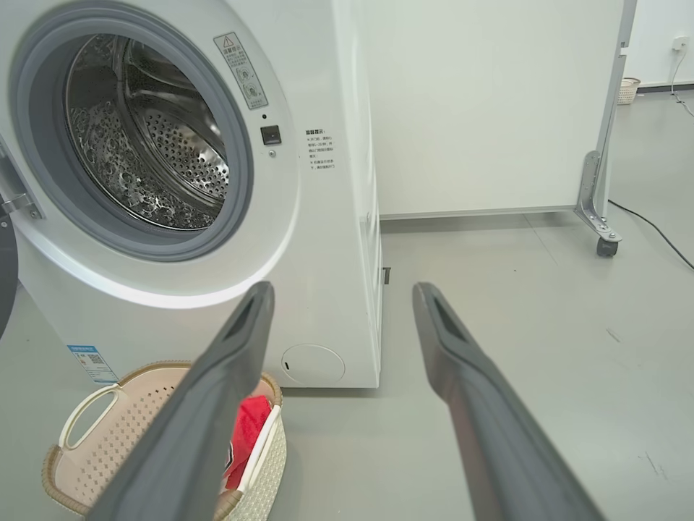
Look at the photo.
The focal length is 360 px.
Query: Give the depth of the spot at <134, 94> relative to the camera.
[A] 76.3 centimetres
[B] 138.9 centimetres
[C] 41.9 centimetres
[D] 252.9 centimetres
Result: A
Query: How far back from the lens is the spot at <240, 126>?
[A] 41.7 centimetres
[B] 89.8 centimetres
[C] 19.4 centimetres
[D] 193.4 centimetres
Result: A
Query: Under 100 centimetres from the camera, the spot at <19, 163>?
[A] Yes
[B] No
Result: A
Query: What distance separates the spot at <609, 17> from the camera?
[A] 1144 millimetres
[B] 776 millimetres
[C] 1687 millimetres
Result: B
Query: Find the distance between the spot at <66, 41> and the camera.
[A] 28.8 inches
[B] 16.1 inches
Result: B
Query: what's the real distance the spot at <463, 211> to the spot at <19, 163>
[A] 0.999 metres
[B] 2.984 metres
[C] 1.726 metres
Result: A
